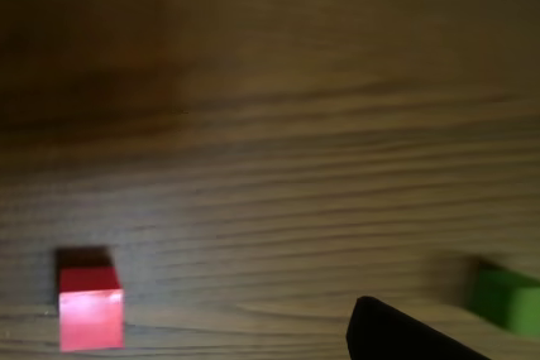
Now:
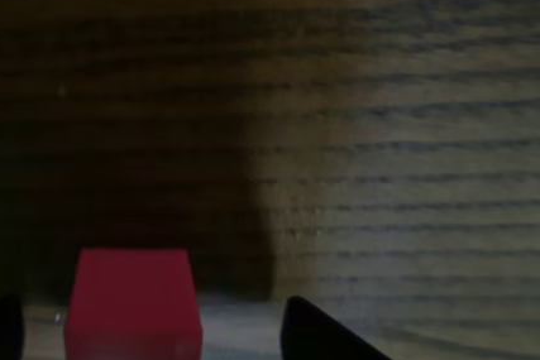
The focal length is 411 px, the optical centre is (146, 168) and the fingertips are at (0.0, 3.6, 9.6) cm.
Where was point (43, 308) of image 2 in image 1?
[39, 307]
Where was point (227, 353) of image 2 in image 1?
[142, 328]
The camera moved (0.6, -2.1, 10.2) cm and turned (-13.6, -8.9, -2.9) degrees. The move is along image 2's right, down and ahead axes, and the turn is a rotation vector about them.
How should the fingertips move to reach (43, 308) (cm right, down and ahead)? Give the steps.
Same point in image 1: (39, 307)
Lens distortion: small
Without the rotation = (39, 307) rotated by (13.6, 8.9, 2.9) degrees = (105, 199)
Parallax in y = 199 - 308 = -109 px
Pixels from centre = 199 - 168 = 31 px
Depth = (focal length * move down - pixels from centre * move ahead) / parallax = (411 * (-2.1) - 31 * 10.2) / (-109) = (-863.1 - 316.2) / (-109) = -1179.3 / (-109) = 10.8 cm
Right of the camera = (x - centre x) * depth / focal length = (43 - 146) * 10.8 / 411 = -2.7 cm
Down from the camera = (y - centre y) * depth / focal length = (308 - 168) * 10.8 / 411 = 3.7 cm
Offset = (right, down, depth) - fingertips = (-2.7, 3.7, 10.8) - (0.0, 3.6, 9.6) = (-2.7, 0.1, 1.2) cm
If I closed now, would that point be between the fingertips? maybe
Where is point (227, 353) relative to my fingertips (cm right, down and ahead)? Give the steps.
Same point in image 1: (142, 328)
Lens distortion: small
Without the rotation = (142, 328) rotated by (13.6, 8.9, 2.9) degrees = (200, 225)
Parallax in y = 225 - 353 = -128 px
Pixels from centre = 225 - 168 = 57 px
Depth = (focal length * move down - pixels from centre * move ahead) / parallax = (411 * (-2.1) - 57 * 10.2) / (-128) = (-863.1 - 581.4) / (-128) = -1444.5 / (-128) = 11.3 cm
Right of the camera = (x - centre x) * depth / focal length = (227 - 146) * 11.3 / 411 = 2.2 cm
Down from the camera = (y - centre y) * depth / focal length = (353 - 168) * 11.3 / 411 = 5.1 cm
Offset = (right, down, depth) - fingertips = (2.2, 5.1, 11.3) - (0.0, 3.6, 9.6) = (2.2, 1.5, 1.7) cm
If I closed now, would that point be between the fingertips? no
